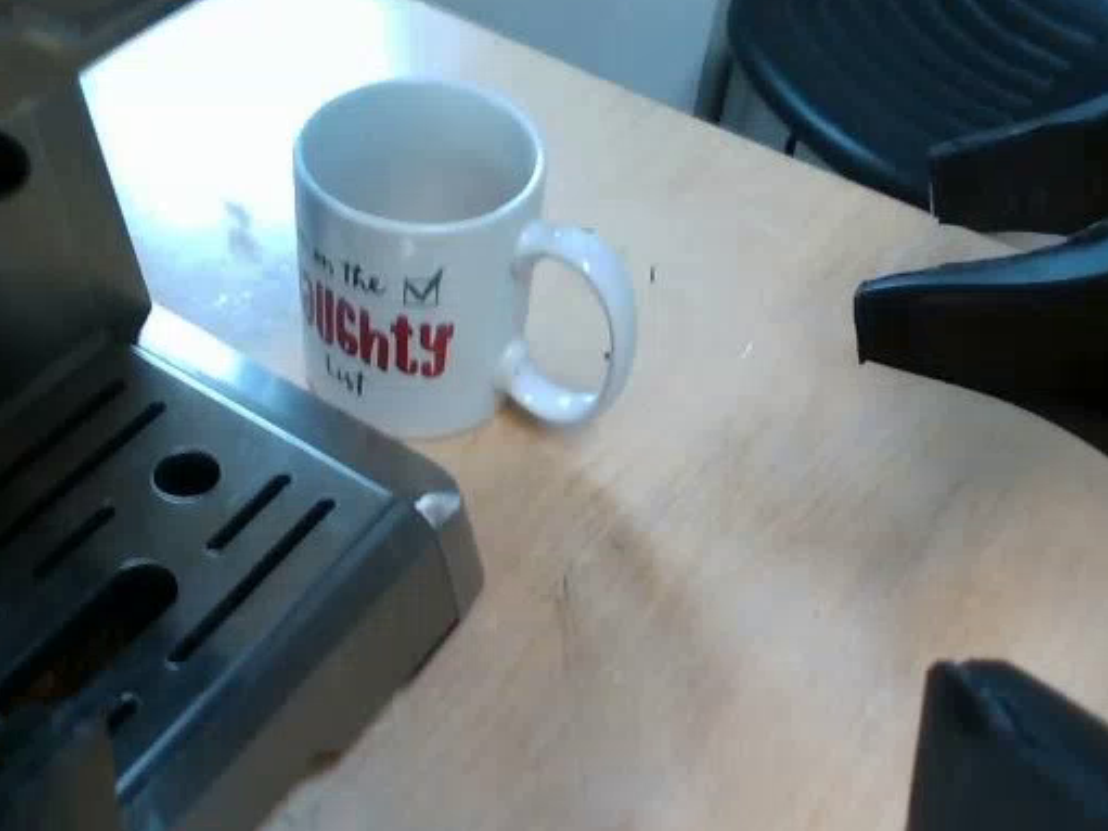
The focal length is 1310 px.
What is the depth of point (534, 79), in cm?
61.8
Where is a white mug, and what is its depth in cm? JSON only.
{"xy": [417, 261], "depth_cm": 39.9}
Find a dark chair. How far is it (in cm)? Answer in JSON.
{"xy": [894, 22], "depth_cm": 103.2}
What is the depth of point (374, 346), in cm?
43.0
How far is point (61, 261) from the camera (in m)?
0.38
